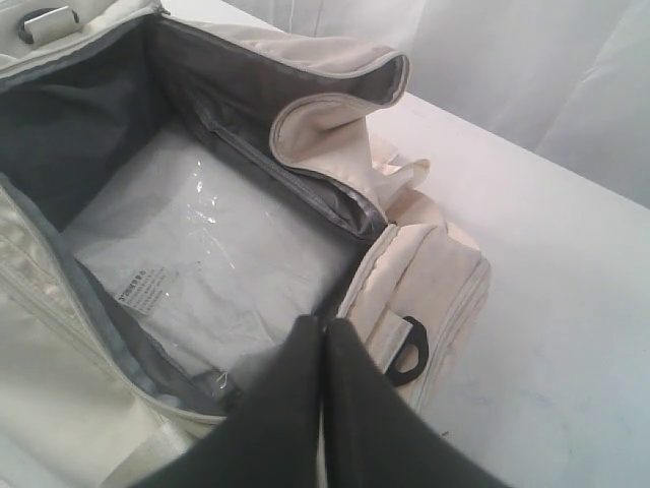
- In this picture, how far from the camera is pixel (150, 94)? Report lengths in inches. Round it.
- 18 inches
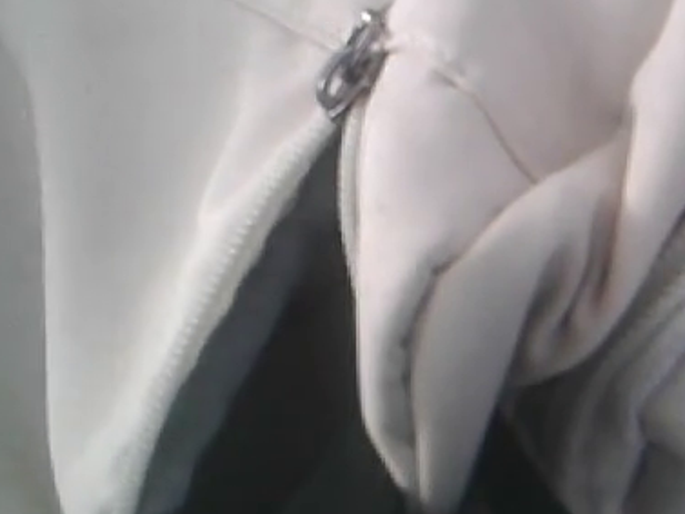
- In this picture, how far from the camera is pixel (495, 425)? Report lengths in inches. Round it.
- 4 inches
